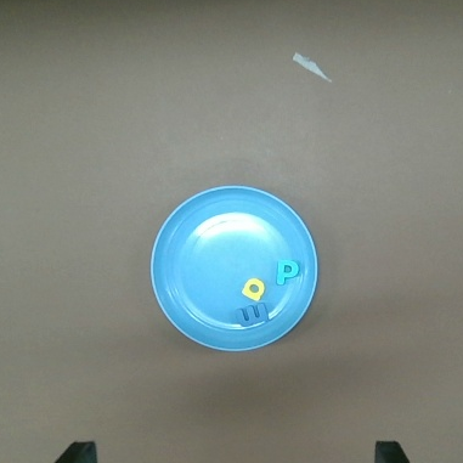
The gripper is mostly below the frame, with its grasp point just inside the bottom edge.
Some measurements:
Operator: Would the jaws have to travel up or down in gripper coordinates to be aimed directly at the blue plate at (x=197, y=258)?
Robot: up
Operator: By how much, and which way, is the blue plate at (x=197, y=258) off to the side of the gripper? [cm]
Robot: left: 7.6
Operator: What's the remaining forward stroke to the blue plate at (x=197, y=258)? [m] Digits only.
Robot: 0.416
